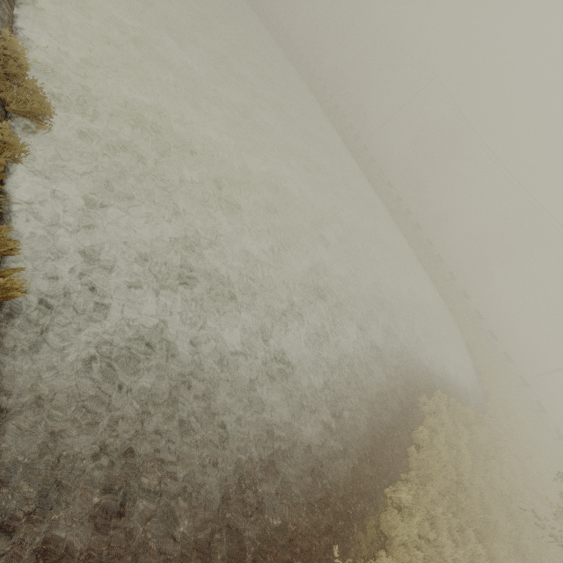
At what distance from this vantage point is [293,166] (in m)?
16.0

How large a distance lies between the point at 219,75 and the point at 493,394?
81.5ft

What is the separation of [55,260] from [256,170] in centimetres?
930

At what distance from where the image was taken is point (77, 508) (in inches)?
126

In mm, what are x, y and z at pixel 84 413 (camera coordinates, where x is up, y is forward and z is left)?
(-1737, 3719, 2609)

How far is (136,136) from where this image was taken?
7910 mm

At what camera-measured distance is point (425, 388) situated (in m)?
11.4

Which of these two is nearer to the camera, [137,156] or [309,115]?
[137,156]

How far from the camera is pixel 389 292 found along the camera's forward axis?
15172mm

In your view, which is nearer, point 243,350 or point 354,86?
point 243,350

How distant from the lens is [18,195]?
15.4ft

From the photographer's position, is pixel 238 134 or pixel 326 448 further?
pixel 238 134

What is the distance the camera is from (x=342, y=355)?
8672mm

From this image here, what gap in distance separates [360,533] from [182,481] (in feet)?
12.9

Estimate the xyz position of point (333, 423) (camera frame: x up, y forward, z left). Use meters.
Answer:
(-3.42, 6.77, -1.26)

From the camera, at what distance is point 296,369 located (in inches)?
273

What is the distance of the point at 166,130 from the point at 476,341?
24224mm

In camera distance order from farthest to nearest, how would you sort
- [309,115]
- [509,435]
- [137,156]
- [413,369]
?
[309,115], [509,435], [413,369], [137,156]

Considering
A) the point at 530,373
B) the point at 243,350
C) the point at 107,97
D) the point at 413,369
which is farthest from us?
the point at 530,373

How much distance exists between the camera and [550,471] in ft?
54.5

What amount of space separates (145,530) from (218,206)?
7551mm
